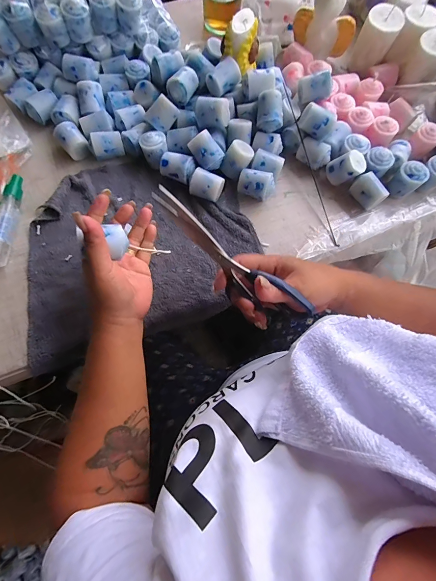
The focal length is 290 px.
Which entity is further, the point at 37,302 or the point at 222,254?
the point at 37,302

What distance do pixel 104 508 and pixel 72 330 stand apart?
198mm

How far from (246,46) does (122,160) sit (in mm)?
245

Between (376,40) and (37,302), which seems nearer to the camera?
(37,302)

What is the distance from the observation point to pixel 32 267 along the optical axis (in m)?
0.383

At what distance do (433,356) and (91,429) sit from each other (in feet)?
0.963

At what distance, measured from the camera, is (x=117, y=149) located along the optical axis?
43.5cm

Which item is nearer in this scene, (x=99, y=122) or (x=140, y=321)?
(x=140, y=321)

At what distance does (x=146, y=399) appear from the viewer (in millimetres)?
323

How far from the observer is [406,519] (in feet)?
0.464

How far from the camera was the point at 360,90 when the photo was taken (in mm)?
462

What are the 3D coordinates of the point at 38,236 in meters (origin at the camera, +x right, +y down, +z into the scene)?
(-0.248, -0.075, 0.401)

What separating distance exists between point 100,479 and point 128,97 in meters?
0.514

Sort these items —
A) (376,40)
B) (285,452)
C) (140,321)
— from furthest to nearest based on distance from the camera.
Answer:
(376,40) > (140,321) > (285,452)

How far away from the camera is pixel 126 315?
0.991ft

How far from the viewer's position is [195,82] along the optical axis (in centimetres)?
43.5

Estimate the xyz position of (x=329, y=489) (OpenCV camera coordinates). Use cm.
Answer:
(6.4, 11.4, 16.6)

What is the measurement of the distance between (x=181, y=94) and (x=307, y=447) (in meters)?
0.473

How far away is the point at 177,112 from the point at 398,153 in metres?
0.327

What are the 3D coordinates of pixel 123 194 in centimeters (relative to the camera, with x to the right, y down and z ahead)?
(-13.7, -14.0, 42.4)

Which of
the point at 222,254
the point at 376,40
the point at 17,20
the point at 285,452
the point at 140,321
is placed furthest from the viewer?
the point at 376,40

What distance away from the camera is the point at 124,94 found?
454mm

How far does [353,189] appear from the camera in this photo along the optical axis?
42.2cm
